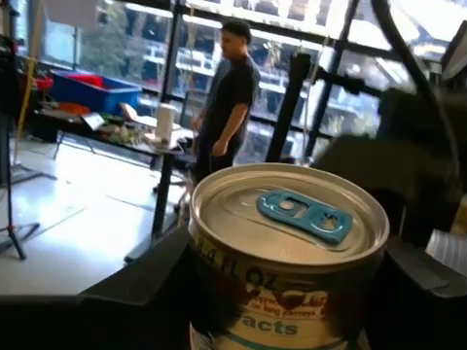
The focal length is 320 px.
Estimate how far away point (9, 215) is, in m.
1.929
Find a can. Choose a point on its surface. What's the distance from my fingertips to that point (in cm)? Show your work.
Where the fingertips would meet: at (263, 233), depth ~ 11.0 cm
Can: at (288, 227), depth ~ 8.4 cm
Forward = object depth - fingertip depth = 8.4 - 11.0 = -2.6 cm
Right of the fingertips ~ 0.4 cm
Down from the fingertips ~ -0.6 cm
Total distance = sqrt(forward**2 + right**2 + down**2) = sqrt((-2.6)**2 + 0.4**2 + (-0.6)**2) = 2.7 cm
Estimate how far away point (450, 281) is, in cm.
6.4
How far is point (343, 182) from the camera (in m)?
0.101
